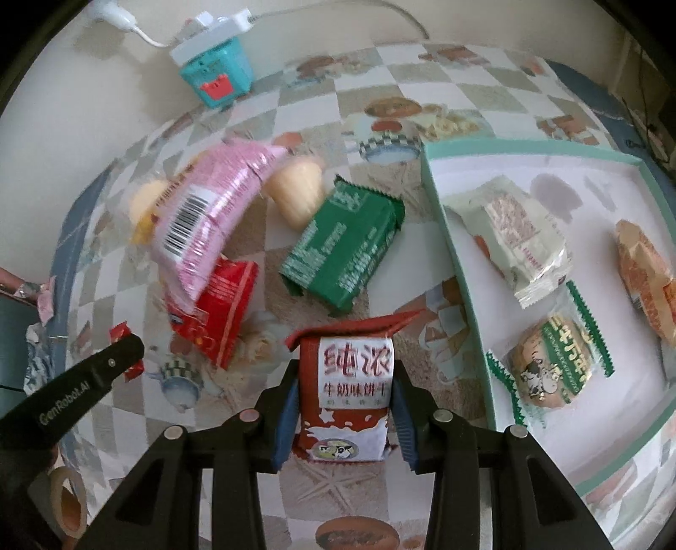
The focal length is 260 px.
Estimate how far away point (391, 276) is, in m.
0.150
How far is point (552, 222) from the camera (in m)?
0.116
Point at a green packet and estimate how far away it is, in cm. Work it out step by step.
Position in the image: (339, 251)
Edges: (309, 224), (377, 266)
Span in the image = √((377 − 309)² + (266 − 224)²) = 80 px
True span ≈ 4.4 cm
Distance = focal length × true span ÷ span in the image = 260 × 4.4 ÷ 80 = 14.3 cm
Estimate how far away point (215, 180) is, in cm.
11.3
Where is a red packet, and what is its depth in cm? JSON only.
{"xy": [212, 327], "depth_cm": 13.7}
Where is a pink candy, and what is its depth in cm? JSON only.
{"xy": [203, 213], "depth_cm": 11.1}
